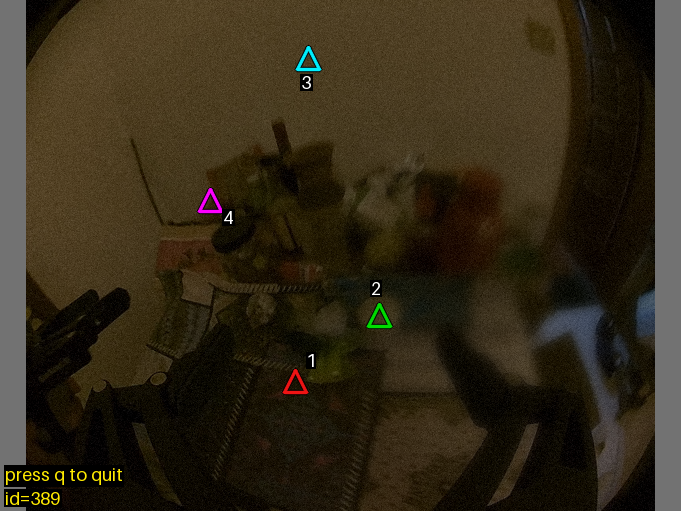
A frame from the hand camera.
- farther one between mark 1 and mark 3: mark 3
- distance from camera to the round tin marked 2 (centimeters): 37.2
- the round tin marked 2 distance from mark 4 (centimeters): 72.6
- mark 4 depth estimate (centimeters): 77.8
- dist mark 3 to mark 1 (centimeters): 67.0
